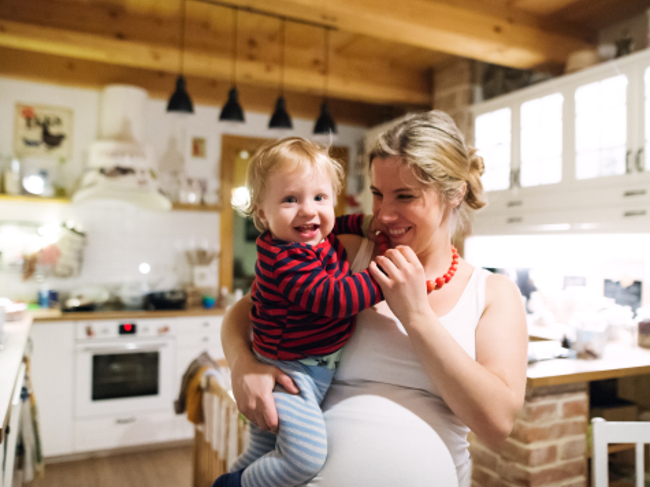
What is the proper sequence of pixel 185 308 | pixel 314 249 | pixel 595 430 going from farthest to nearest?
pixel 185 308, pixel 595 430, pixel 314 249

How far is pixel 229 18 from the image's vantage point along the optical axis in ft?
12.1

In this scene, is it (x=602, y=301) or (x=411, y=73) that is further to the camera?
(x=411, y=73)

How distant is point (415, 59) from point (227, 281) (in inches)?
101

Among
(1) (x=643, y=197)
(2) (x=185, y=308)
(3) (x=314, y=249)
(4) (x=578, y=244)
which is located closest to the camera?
(3) (x=314, y=249)

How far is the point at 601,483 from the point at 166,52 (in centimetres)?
368

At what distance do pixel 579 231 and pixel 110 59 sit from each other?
3437 millimetres

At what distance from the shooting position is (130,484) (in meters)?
3.31

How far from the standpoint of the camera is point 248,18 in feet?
12.0

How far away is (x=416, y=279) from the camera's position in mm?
952

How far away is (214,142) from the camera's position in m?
4.75

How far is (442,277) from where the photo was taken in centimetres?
117

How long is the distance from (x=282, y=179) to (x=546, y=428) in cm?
157

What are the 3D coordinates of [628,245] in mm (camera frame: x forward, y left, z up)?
(3051, -1848, -12)

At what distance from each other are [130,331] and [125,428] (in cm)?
73

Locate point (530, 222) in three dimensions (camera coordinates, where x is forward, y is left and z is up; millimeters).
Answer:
(3271, -1332, 138)

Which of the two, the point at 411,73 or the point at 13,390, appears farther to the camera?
the point at 411,73

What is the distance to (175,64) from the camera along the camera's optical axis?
394cm

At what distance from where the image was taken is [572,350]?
2248 mm

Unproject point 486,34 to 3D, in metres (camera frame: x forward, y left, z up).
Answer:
(3.09, -0.99, 1.28)

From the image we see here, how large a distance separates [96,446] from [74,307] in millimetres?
1022

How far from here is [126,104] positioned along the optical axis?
13.8 feet

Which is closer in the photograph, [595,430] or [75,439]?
[595,430]
